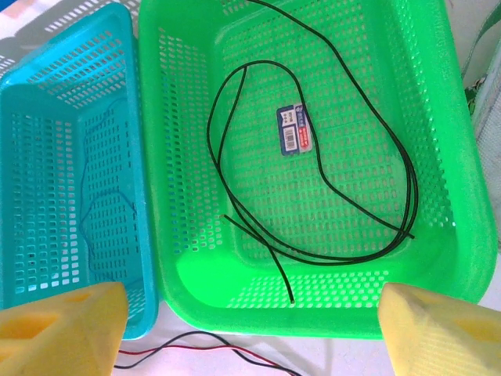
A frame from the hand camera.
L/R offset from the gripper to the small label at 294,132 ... right by 46 mm
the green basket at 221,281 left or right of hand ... left
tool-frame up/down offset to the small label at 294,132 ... down by 25 mm
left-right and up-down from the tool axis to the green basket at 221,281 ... left by 30 mm, down by 152 mm
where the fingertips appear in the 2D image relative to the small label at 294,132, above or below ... below
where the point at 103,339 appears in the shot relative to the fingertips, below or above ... below
